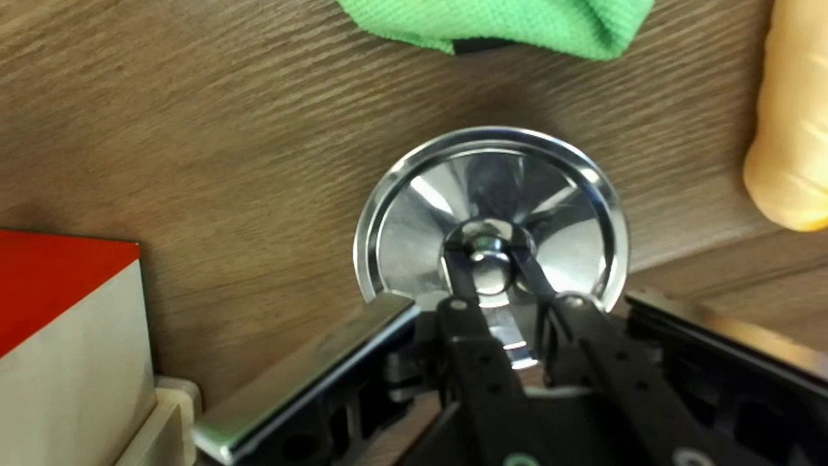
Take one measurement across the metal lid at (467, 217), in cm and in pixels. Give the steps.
Real size ≈ 9.8 cm
Edges: (365, 206), (627, 236)
Size in the image = √((627 - 365)² + (236 - 206)²) = 264 px
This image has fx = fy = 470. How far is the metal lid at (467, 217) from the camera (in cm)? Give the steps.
Distance from the camera = focal length × real size / size in the image = 470 × 9.8 / 264 = 17.4 cm
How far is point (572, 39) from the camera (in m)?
0.14
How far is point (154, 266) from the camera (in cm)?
21.5
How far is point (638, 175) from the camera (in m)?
0.18
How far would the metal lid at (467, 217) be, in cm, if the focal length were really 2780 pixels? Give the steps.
Distance from the camera = focal length × real size / size in the image = 2780 × 9.8 / 264 = 103.2 cm
